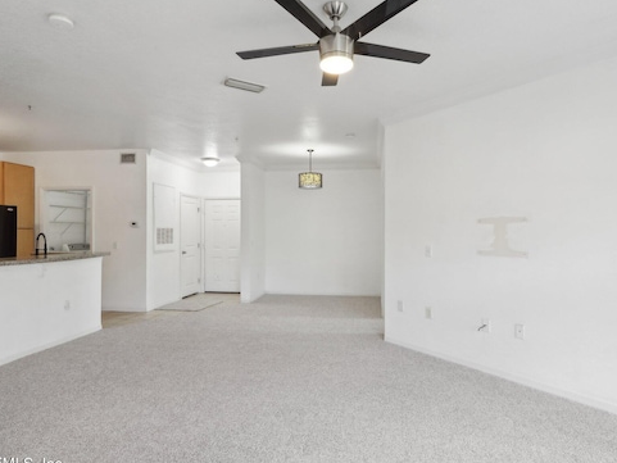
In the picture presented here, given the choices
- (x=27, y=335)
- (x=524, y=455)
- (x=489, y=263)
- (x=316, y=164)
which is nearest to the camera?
(x=524, y=455)

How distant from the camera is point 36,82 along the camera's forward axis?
3.97 metres

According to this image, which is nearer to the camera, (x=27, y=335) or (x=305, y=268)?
(x=27, y=335)

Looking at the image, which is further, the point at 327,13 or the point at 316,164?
the point at 316,164

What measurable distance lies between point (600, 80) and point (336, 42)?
81.9 inches

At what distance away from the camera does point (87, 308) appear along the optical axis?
18.4ft

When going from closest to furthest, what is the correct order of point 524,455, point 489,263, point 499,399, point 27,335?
point 524,455 < point 499,399 < point 489,263 < point 27,335

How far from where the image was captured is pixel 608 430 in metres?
2.73

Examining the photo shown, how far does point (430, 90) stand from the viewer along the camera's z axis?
4020mm

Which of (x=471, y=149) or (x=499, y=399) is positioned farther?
(x=471, y=149)

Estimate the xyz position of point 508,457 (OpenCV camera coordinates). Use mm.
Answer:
(1122, 1259, 2437)

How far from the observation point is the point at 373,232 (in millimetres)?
8506

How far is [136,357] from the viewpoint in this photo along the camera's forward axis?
179 inches

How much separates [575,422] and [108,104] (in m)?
4.98

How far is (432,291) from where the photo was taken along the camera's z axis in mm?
4509

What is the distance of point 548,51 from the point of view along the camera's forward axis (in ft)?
10.1

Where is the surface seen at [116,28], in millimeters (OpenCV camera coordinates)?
(-1260, -1335, 2891)

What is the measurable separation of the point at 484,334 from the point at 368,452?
191cm

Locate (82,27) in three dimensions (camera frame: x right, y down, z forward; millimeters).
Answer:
(-1470, -1336, 2885)

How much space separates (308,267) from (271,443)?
20.2ft

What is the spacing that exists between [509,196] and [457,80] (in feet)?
3.68

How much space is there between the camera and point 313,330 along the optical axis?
566cm

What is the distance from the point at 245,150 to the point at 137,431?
494cm
